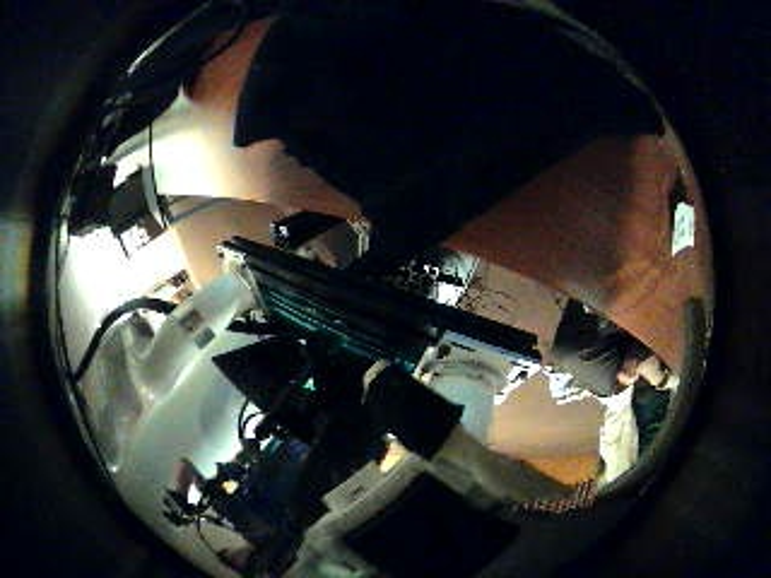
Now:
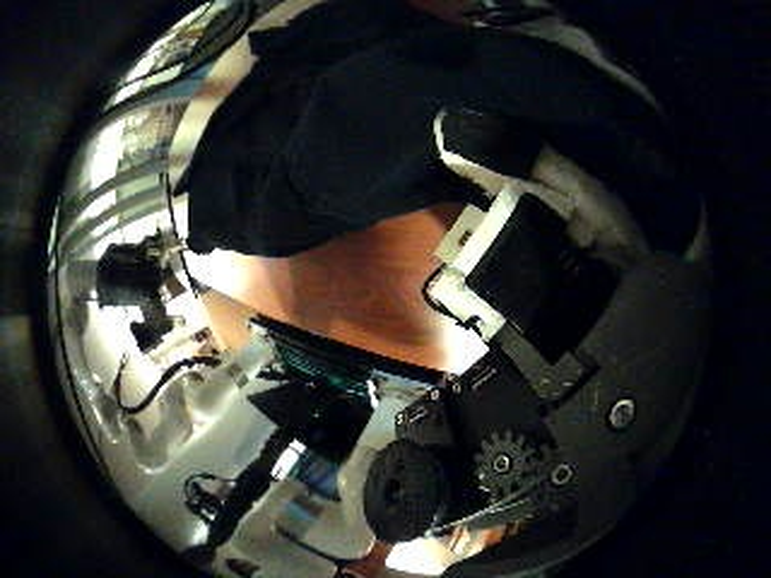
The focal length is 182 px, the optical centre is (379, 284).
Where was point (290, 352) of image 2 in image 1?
[277, 294]
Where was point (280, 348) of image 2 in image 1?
[262, 286]
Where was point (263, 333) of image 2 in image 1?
[240, 262]
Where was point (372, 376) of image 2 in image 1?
[438, 343]
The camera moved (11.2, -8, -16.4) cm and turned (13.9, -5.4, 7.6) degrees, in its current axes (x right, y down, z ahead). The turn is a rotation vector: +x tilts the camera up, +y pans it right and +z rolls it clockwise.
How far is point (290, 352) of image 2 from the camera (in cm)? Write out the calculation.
In image 1: (277, 294)
Lens distortion: too large to triangulate
Estimated depth ≈ 46.8 cm
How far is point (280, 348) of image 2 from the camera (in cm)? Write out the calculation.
In image 1: (262, 286)
Lens distortion: too large to triangulate
Estimated depth ≈ 48.5 cm
